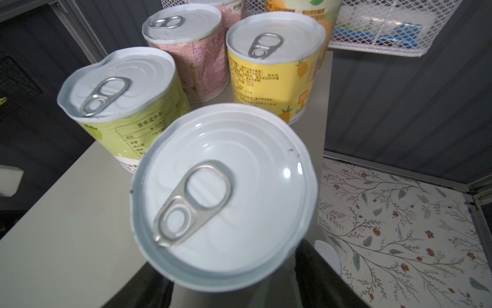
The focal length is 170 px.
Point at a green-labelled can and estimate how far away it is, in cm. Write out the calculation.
Position in the image: (123, 96)
Endpoints: (91, 135), (167, 53)
Span in pixels = √((167 − 91)² + (135 − 53)²) = 112 px
Actual span ≈ 7.5 cm
Depth = focal length × actual span / span in pixels = 170 × 7.5 / 112 = 11.4 cm
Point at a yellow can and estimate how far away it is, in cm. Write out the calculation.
Position in the image: (275, 42)
Endpoints: (227, 47), (314, 75)
Span in pixels = √((314 − 227)² + (75 − 47)²) = 91 px
Actual span ≈ 6.9 cm
Depth = focal length × actual span / span in pixels = 170 × 6.9 / 91 = 12.9 cm
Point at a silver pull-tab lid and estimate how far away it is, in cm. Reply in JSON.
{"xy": [96, 96], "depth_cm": 10.9}
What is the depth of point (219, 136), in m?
0.084
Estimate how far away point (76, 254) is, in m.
0.116
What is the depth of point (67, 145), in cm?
58.5
